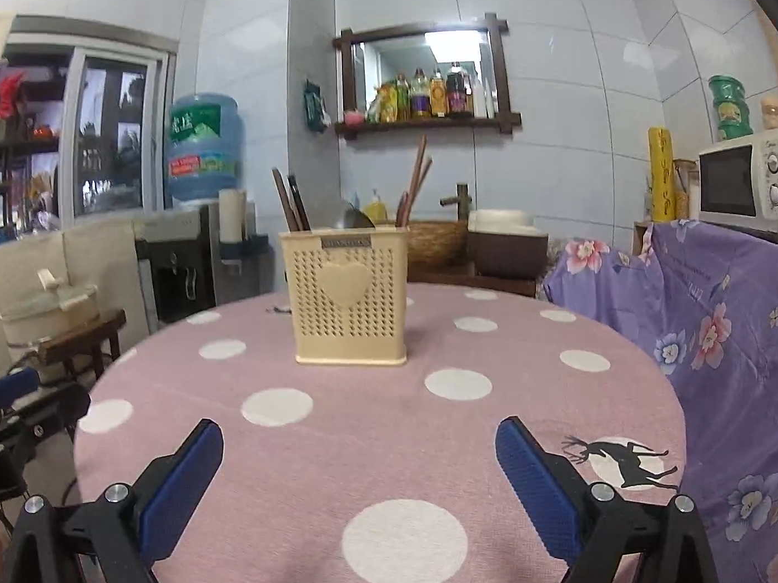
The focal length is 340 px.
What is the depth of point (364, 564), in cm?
15.0
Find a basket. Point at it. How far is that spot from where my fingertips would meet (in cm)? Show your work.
Where the fingertips would meet: pixel (361, 418), depth ≈ 12.9 cm
Basket: pixel (347, 279), depth ≈ 36.5 cm
Forward = object depth - fingertip depth = 36.5 - 12.9 = 23.6 cm
Right of the fingertips ≈ -1.3 cm
Down from the fingertips ≈ -8.4 cm
Distance = √(forward² + right² + down²) = √(23.6² + (-1.3)² + (-8.4)²) = 25.1 cm
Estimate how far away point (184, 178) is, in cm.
96.6
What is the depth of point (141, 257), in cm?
106.5
